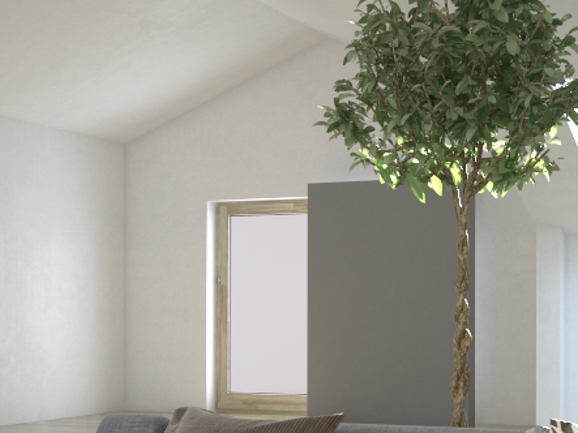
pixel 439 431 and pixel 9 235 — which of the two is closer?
pixel 439 431

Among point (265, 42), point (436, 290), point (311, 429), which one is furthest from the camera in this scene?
point (265, 42)

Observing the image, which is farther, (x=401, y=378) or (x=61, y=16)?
(x=401, y=378)

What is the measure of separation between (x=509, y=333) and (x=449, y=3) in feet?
14.2

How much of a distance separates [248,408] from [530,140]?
8.90m

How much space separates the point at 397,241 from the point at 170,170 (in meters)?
2.78

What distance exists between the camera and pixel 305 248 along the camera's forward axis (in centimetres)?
1160

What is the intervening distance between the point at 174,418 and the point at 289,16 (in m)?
7.85

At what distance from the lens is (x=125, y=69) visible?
10671 millimetres

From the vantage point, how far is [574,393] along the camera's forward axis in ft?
30.2

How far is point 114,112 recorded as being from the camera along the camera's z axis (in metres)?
11.5

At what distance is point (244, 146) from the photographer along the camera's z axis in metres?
11.8

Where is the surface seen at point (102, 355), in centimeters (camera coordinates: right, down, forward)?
(-188, 141, 1189)

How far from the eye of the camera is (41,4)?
29.9 feet

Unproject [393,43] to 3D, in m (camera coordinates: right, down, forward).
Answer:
(0.29, -0.47, 3.21)

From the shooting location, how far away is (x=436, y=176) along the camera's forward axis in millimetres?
3537

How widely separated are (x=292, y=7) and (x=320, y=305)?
2.85m

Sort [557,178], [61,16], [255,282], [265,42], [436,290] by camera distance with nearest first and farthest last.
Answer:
[557,178]
[61,16]
[436,290]
[265,42]
[255,282]

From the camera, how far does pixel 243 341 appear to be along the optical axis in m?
11.8

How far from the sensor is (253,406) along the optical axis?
11.7 m

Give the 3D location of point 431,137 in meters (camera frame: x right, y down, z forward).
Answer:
(0.40, -0.22, 3.23)

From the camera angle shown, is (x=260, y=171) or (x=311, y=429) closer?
(x=311, y=429)

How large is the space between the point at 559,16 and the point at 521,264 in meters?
3.99
